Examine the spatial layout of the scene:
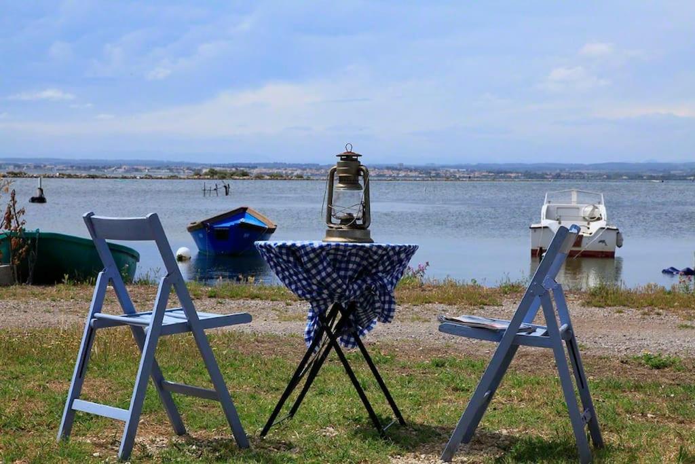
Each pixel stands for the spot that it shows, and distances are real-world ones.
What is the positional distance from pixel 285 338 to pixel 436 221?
45513mm

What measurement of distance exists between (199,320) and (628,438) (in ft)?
8.57

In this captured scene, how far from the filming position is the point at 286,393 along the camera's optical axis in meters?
5.25

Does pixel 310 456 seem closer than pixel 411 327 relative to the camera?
Yes

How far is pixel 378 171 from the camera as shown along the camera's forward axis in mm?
7082

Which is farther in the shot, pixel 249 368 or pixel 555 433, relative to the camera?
pixel 249 368

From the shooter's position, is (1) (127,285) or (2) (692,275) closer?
(1) (127,285)

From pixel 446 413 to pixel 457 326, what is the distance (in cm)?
117

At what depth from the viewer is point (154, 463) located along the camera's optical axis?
462cm

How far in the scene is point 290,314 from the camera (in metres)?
10.9

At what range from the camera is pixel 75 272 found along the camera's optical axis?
1512 cm

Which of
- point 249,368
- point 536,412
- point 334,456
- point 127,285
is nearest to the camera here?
point 334,456

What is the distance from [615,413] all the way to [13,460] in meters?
3.73

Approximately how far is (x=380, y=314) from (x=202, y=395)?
1165 mm

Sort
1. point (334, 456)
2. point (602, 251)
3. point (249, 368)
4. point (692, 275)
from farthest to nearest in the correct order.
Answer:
point (602, 251)
point (692, 275)
point (249, 368)
point (334, 456)

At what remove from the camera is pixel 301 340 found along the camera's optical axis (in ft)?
28.6

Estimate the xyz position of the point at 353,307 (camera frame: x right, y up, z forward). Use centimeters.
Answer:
(4, -46, 537)

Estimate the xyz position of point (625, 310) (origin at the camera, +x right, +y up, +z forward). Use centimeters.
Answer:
(363, -103, 1151)

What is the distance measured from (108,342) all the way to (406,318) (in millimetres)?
4074

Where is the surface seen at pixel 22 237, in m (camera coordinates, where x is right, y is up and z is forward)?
(-5.39, -0.09, 14.62)

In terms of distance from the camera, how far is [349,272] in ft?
16.7

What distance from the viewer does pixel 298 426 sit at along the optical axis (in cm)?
540

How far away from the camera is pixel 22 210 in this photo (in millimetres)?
14250
